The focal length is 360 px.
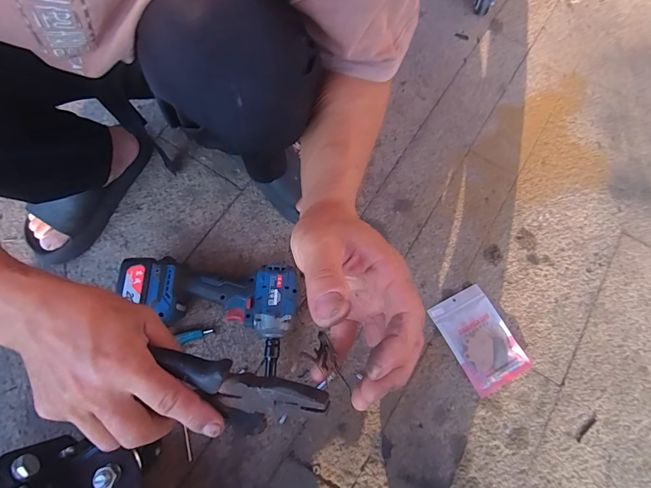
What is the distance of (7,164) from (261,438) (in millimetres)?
476

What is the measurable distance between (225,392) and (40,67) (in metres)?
0.391

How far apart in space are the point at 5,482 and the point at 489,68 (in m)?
0.957

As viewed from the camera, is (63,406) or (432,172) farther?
(432,172)

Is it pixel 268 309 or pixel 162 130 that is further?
pixel 162 130

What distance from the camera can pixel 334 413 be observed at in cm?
51.8

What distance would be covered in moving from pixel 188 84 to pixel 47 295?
6.76 inches

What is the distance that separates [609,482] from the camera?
1.625 feet

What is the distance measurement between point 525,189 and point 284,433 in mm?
574

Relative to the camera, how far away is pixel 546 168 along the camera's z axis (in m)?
0.650

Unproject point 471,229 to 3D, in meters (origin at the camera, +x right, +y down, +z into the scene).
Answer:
(0.250, -0.025, 0.610)

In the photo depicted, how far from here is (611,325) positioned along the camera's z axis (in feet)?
1.858

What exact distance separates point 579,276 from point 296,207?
483 mm

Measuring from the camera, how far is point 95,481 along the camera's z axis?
386mm

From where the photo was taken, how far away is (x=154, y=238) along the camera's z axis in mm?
590

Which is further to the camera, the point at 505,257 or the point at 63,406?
the point at 505,257

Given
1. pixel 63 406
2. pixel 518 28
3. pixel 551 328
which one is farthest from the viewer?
pixel 518 28

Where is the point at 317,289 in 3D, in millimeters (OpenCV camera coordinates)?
(-5, 26, 201)

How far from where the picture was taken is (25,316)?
23.8 cm

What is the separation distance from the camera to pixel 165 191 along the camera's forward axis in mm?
619

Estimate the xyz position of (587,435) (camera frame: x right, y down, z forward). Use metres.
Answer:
(0.379, 0.278, 0.515)

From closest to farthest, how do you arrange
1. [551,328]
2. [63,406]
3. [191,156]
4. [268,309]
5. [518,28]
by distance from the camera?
[63,406] → [268,309] → [551,328] → [191,156] → [518,28]

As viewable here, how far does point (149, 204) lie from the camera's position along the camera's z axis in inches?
24.05
